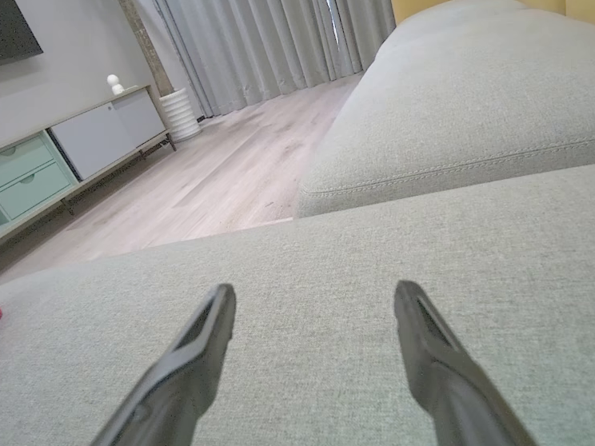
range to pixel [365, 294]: 22 centimetres.
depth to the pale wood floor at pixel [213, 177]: 205 centimetres.
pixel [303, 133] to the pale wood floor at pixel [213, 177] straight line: 55 centimetres.
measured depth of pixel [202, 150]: 275 centimetres.
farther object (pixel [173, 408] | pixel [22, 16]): Pixel [22, 16].
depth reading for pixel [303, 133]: 223 centimetres.
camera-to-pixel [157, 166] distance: 282 centimetres.
